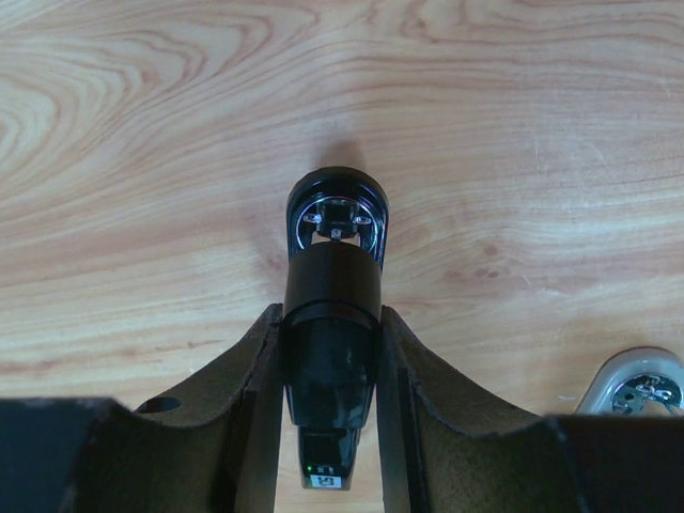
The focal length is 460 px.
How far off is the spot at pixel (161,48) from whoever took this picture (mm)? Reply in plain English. Around 182mm.
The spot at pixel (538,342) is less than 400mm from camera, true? Yes.
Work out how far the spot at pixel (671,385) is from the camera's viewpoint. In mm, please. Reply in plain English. Roughly 197mm.
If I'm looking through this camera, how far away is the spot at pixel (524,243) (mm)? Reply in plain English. Close to 192mm.
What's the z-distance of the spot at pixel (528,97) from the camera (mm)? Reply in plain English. It's 170mm away.
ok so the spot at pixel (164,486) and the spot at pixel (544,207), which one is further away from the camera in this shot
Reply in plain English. The spot at pixel (544,207) is the more distant one.
